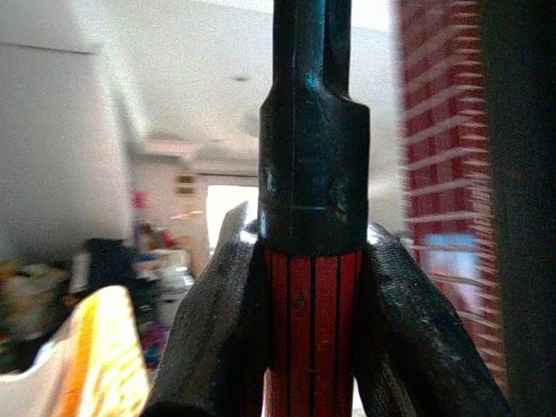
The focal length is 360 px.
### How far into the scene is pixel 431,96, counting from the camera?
639 millimetres.

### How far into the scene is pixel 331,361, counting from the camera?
70 millimetres.

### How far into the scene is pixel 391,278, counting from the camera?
61 millimetres.

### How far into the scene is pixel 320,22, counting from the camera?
61 millimetres.

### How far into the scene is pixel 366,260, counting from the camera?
67 millimetres.

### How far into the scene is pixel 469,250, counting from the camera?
561 millimetres.

